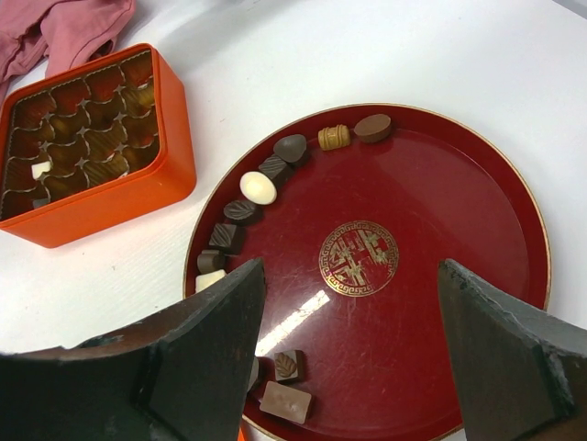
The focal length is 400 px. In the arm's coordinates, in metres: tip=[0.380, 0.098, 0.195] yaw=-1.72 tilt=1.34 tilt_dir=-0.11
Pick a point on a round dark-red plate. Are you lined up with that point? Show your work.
Round dark-red plate: at (403, 202)
Spot straight below the gripper: (386, 344)
Error right in the image ≈ 0.020 m
Error up in the image ≈ 0.124 m
Image right, in the arm's axes = (cos(yaw), sin(yaw)) = (cos(-1.72), sin(-1.72)) = (-0.149, -0.989)
Image up, in the arm's axes = (-sin(yaw), cos(yaw)) = (0.989, -0.149)
Move = error right × image right + error up × image up = 0.020 × (-0.149, -0.989) + 0.124 × (0.989, -0.149) = (0.120, -0.038) m
New position = tip + move = (0.380, 0.098) + (0.120, -0.038) = (0.500, 0.060) m
Distance to move = √(0.120² + (-0.038)²) = 0.126 m
Lined up (within 0.02 m)? 0.126 ≥ 0.02, so no
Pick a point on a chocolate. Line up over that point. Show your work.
Chocolate: at (286, 401)
Spot straight below the gripper: (386, 344)
Error right in the image ≈ -0.074 m
Error up in the image ≈ -0.041 m
Image right, in the arm's axes = (cos(yaw), sin(yaw)) = (cos(-1.72), sin(-1.72)) = (-0.149, -0.989)
Image up, in the arm's axes = (-sin(yaw), cos(yaw)) = (0.989, -0.149)
Move = error right × image right + error up × image up = -0.074 × (-0.149, -0.989) + (-0.041) × (0.989, -0.149) = (-0.030, 0.079) m
New position = tip + move = (0.380, 0.098) + (-0.030, 0.079) = (0.350, 0.177) m
Distance to move = √((-0.030)² + 0.079²) = 0.085 m
Lined up before moving (within 0.02 m)? 0.085 ≥ 0.02, so no
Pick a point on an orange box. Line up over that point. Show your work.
Orange box: at (94, 121)
Spot straight below the gripper: (386, 344)
Error right in the image ≈ -0.309 m
Error up in the image ≈ 0.238 m
Image right, in the arm's axes = (cos(yaw), sin(yaw)) = (cos(-1.72), sin(-1.72)) = (-0.149, -0.989)
Image up, in the arm's axes = (-sin(yaw), cos(yaw)) = (0.989, -0.149)
Move = error right × image right + error up × image up = -0.309 × (-0.149, -0.989) + 0.238 × (0.989, -0.149) = (0.281, 0.270) m
New position = tip + move = (0.380, 0.098) + (0.281, 0.270) = (0.661, 0.368) m
Distance to move = √(0.281² + 0.270²) = 0.390 m
Lined up before moving (within 0.02 m)? 0.390 ≥ 0.02, so no
